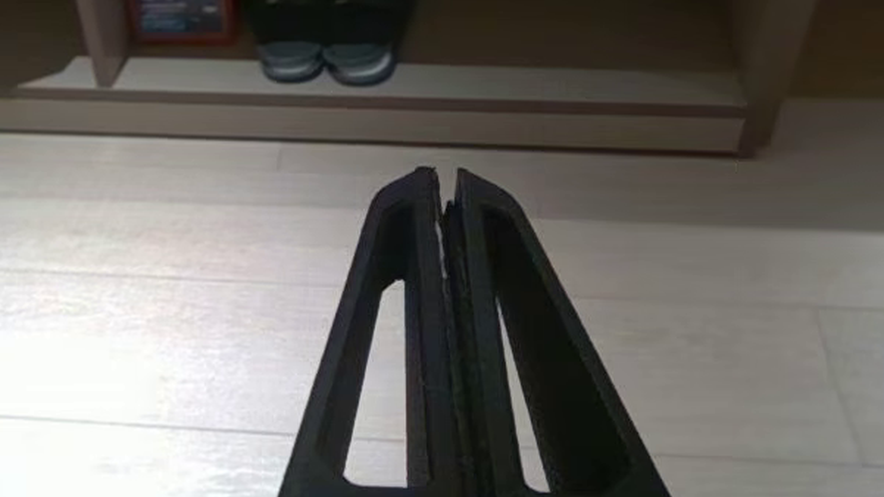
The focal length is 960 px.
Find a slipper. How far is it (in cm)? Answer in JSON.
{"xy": [372, 13], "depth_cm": 124.5}
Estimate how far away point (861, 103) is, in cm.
125.5
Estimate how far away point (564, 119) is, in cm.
116.7
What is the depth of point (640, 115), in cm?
115.7
